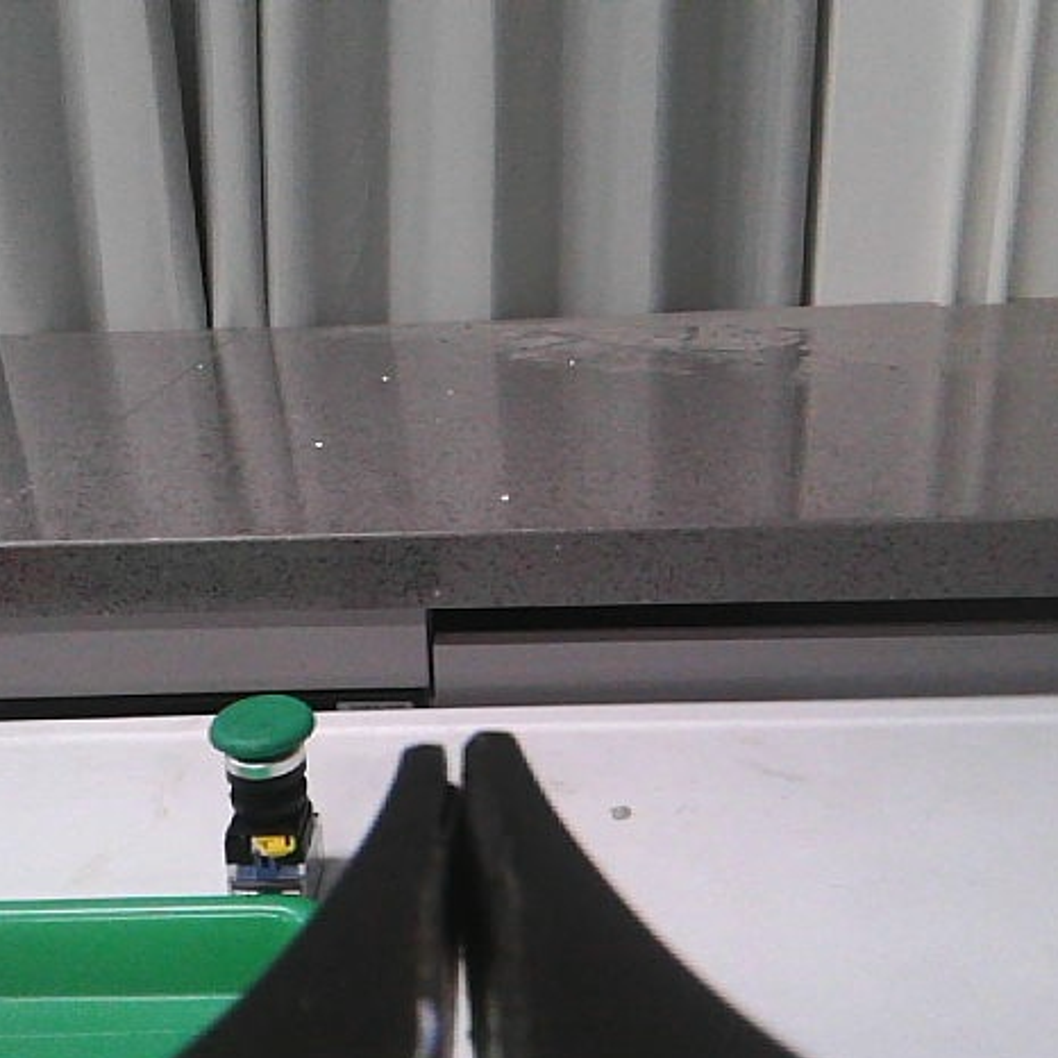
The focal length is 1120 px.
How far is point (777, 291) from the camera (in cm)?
112.5
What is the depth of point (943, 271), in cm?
109.6
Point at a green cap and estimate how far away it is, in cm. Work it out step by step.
Location: (259, 727)
Opposite edges: (212, 728), (312, 728)
Size in the image = 312 − 212 = 100 px
True size ≈ 3.7 cm
Distance = focal length × true size ÷ size in the image = 1120 × 3.7 ÷ 100 = 41.4 cm
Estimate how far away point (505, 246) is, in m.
1.127
